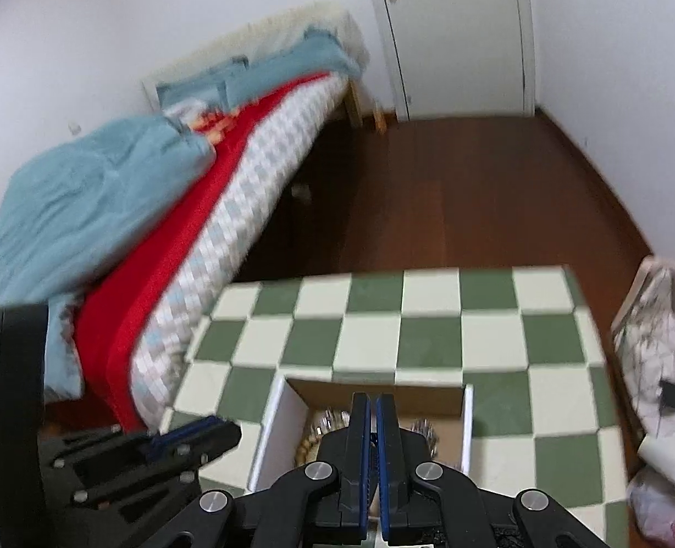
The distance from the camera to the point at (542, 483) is 9.1 inches.
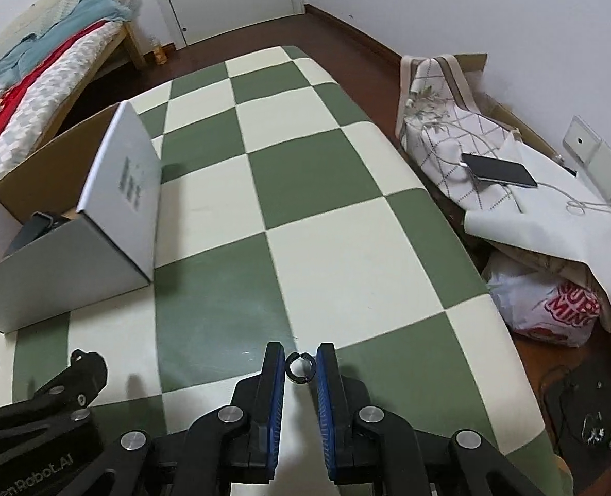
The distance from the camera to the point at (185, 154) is 9.8 inches.
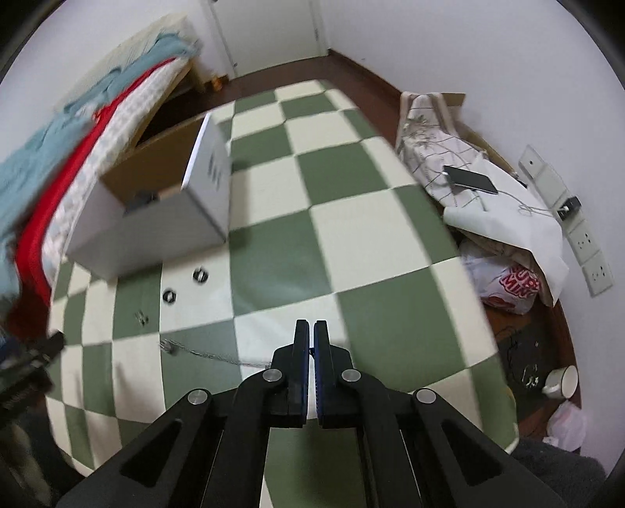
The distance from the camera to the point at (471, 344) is 5.3 inches.
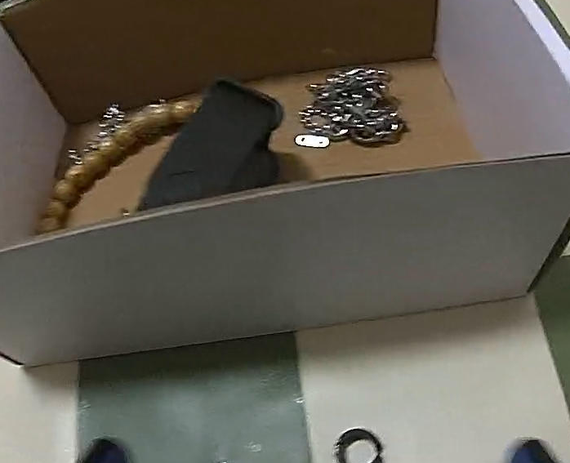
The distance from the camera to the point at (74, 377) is 6.1 inches.
